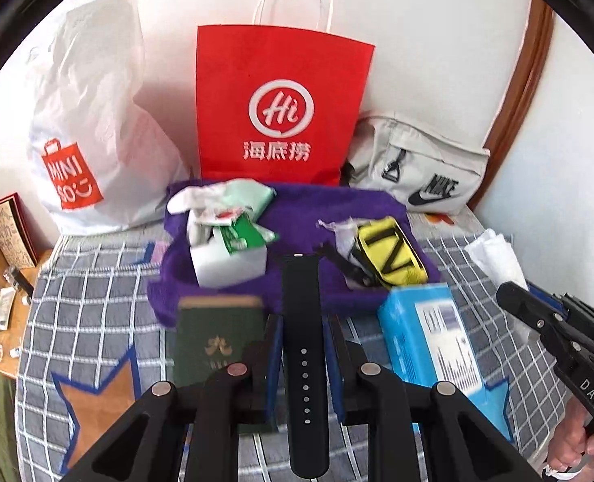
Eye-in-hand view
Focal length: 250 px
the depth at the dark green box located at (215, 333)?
185 mm
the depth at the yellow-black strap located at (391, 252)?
316 mm
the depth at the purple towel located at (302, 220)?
376 mm
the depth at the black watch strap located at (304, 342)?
117 mm
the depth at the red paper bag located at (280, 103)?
293 mm
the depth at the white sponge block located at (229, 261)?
252 mm
